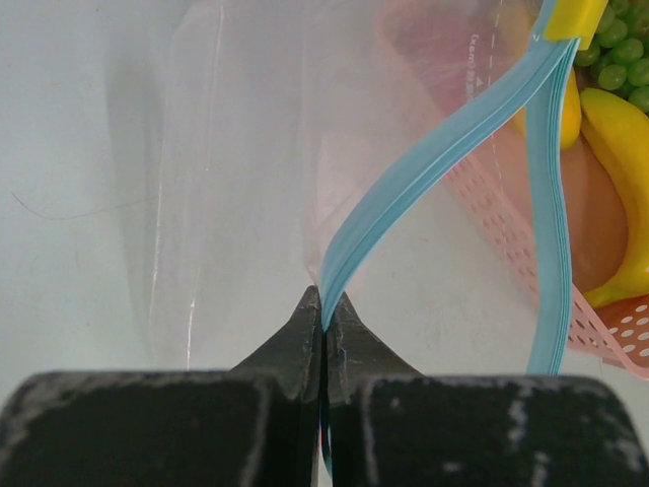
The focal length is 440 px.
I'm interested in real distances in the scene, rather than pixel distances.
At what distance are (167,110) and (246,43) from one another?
0.289 ft

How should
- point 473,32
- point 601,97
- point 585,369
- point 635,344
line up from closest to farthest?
point 635,344 < point 601,97 < point 585,369 < point 473,32

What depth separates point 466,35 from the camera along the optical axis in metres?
0.362

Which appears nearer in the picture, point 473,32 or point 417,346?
point 417,346

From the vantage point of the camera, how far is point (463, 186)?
0.335 meters

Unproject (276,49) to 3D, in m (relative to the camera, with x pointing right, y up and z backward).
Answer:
(-0.041, 0.165, -0.371)

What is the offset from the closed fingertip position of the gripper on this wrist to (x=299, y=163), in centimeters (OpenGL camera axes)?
(-2.1, 8.4, -20.8)

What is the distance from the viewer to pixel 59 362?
33.2 cm

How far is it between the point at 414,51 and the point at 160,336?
0.311 meters

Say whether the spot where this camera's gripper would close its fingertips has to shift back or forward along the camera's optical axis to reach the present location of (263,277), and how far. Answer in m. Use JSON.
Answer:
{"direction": "forward", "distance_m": 0.195}

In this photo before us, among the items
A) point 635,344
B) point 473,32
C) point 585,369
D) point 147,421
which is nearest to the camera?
point 147,421

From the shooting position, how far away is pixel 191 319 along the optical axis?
338mm

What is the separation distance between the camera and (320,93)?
0.366m

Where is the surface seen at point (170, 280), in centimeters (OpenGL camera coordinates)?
(-12.0, -2.9, -34.2)

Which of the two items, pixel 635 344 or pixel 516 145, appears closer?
pixel 635 344

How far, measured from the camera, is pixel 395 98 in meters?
0.364

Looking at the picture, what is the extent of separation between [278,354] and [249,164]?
11.21 inches

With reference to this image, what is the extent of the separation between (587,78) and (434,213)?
0.157m

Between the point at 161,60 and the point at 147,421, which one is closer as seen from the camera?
the point at 147,421

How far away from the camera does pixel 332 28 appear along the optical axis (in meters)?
0.375

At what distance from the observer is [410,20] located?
0.374 meters

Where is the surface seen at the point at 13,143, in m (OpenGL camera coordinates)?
(-0.252, 0.081, -0.355)

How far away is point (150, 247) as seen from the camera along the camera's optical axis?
0.346 m

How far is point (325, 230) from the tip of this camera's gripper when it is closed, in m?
0.203

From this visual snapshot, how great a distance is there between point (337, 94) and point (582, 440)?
363mm

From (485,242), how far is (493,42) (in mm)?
167

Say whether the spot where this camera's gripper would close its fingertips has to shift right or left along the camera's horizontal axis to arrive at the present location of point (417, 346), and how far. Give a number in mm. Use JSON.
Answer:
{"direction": "right", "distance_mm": 72}
